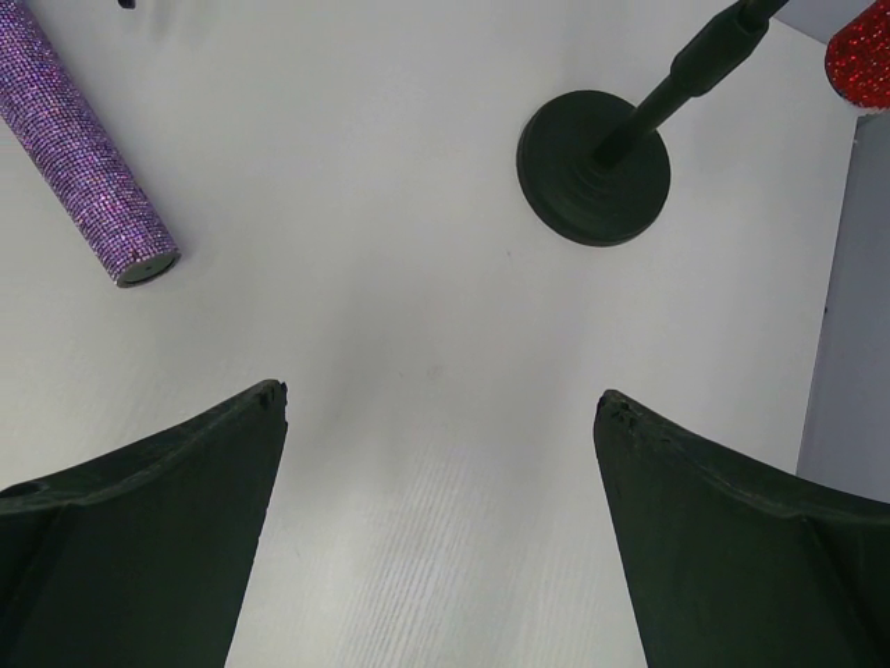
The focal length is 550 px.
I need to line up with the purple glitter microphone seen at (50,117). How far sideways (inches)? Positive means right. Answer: -7.8
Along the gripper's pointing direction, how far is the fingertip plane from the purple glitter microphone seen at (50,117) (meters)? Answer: 0.174
